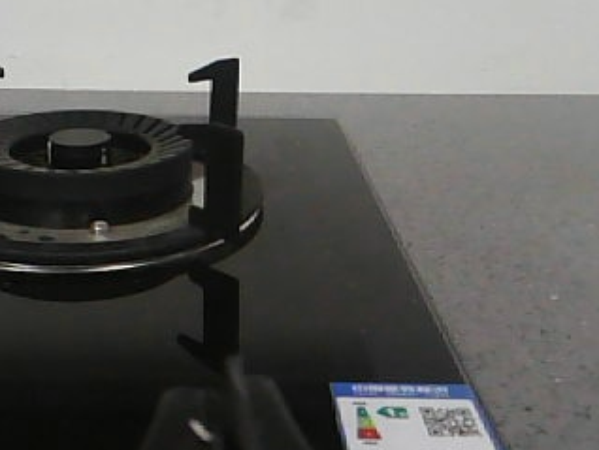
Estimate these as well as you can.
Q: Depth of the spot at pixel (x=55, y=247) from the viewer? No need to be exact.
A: 0.38 meters from the camera.
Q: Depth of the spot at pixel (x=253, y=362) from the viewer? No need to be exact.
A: 0.32 meters from the camera.
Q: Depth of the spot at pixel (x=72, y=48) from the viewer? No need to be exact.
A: 0.70 meters from the camera.
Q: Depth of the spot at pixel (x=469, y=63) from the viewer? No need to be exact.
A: 0.74 meters from the camera.
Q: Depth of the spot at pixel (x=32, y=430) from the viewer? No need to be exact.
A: 0.27 meters from the camera.
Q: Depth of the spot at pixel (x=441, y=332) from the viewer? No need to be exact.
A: 0.35 meters from the camera.
